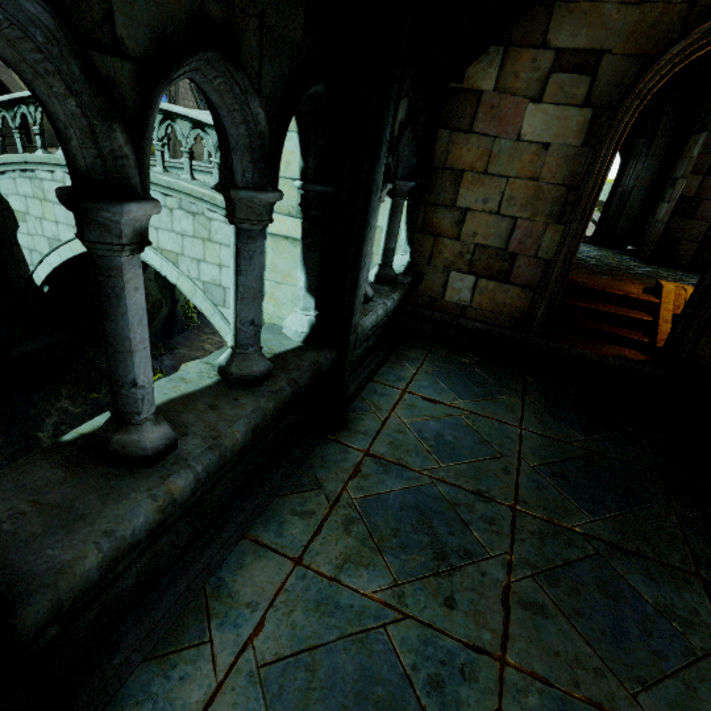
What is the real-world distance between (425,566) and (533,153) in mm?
5236

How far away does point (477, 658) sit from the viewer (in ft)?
7.89

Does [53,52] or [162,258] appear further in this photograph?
[162,258]

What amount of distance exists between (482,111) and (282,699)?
644 centimetres

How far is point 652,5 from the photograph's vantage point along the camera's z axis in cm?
484

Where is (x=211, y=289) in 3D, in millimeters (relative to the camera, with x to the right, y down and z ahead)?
(-2998, -1361, 8682)

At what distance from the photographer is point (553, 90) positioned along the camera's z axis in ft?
17.6

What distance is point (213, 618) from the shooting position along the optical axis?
2.36 metres

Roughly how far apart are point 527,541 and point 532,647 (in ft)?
2.81

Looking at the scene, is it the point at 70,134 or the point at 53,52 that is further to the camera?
the point at 70,134

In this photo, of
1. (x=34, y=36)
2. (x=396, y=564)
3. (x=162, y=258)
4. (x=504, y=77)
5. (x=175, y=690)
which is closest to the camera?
(x=34, y=36)

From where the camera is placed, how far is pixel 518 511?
356cm

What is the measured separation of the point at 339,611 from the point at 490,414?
10.1 ft

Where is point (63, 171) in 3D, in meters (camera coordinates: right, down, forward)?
(-6.27, -3.92, 9.00)

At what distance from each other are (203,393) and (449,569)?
2.10 metres

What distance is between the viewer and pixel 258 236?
8.38 feet

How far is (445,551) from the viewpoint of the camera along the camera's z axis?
3.07 m

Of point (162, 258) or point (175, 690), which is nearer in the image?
point (175, 690)

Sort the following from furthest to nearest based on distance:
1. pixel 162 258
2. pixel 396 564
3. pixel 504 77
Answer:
pixel 162 258 > pixel 504 77 > pixel 396 564

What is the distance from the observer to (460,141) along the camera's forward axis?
5.92 meters

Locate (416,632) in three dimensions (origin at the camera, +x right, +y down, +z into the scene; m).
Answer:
(0.37, 1.68, 2.49)

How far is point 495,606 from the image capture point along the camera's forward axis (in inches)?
108

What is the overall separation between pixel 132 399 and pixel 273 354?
1483 millimetres
